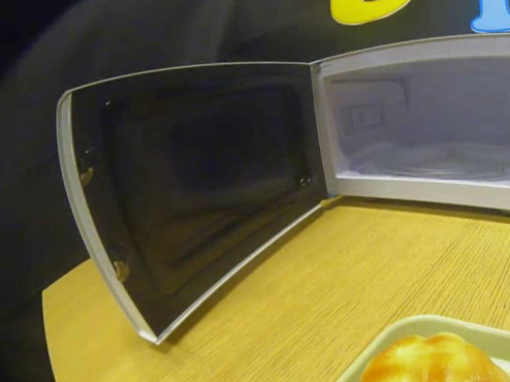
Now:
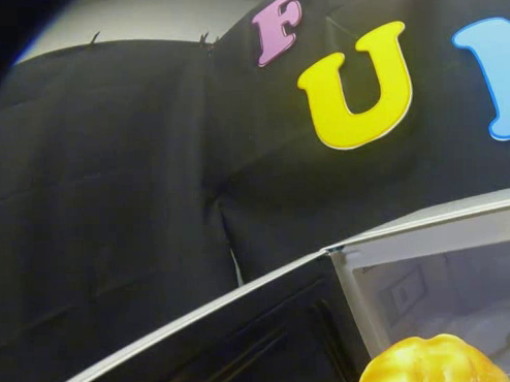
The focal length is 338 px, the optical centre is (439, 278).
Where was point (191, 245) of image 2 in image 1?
hidden
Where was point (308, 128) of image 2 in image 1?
[324, 8]
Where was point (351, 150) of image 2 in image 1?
[354, 26]
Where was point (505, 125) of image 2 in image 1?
[484, 22]
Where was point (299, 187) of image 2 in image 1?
[306, 54]
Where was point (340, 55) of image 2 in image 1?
out of view
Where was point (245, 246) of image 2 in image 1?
hidden
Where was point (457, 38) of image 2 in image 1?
out of view
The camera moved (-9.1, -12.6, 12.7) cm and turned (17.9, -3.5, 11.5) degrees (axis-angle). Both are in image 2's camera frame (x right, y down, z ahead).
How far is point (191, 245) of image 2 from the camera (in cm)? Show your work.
In image 1: hidden, so can't triangulate
Depth by eye ≈ 77.3 cm
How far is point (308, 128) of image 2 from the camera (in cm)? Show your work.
In image 1: (324, 8)
Lens distortion: too large to triangulate
Depth by eye ≈ 68.0 cm
